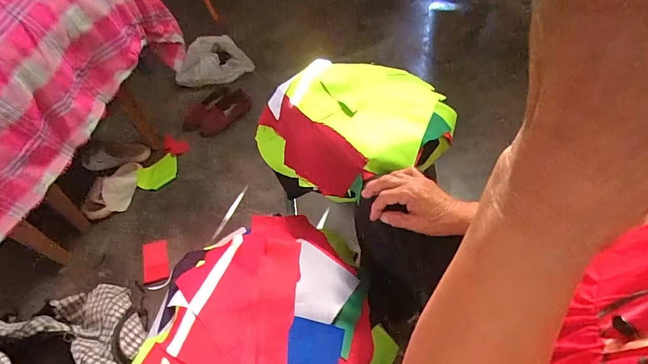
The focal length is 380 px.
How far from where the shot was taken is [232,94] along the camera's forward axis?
172.2cm

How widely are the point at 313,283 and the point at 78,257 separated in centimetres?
89.6

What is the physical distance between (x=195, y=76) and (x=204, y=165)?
0.678m

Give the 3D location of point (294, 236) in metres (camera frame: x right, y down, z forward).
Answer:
(-0.051, 0.095, 0.654)

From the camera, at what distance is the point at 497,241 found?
14.0cm

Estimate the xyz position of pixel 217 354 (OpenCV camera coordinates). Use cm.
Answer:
(-15.1, 24.4, 53.2)

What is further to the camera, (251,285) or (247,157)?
(247,157)

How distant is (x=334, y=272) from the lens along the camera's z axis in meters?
0.625

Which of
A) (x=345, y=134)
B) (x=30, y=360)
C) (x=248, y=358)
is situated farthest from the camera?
(x=30, y=360)

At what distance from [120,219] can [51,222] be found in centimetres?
19.5

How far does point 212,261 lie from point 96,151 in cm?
105.4

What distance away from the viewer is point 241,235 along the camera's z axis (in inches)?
26.19

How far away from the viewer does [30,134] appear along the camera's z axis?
83.5 cm

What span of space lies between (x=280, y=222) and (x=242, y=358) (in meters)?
0.231

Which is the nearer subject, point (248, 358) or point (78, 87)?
point (248, 358)

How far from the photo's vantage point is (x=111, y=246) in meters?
1.198

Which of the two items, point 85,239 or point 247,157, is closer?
point 85,239

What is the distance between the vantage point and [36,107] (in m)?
0.837

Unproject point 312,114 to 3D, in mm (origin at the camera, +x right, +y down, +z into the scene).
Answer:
(-21, -130, 724)

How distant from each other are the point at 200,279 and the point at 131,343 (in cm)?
38.4

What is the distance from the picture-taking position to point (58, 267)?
108.3 cm

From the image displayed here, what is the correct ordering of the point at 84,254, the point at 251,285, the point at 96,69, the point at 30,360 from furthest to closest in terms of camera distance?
the point at 84,254 → the point at 96,69 → the point at 30,360 → the point at 251,285

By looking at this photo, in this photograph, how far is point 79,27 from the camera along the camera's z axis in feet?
2.975
